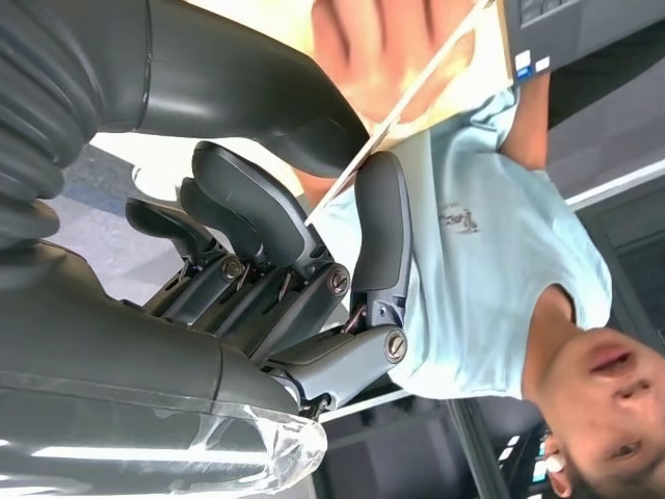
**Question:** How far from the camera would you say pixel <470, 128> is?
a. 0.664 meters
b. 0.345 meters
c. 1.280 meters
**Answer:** a. 0.664 meters

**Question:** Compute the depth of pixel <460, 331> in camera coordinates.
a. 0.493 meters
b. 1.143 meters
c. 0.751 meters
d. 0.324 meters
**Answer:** a. 0.493 meters

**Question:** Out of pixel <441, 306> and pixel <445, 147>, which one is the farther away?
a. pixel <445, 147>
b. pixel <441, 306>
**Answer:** a. pixel <445, 147>

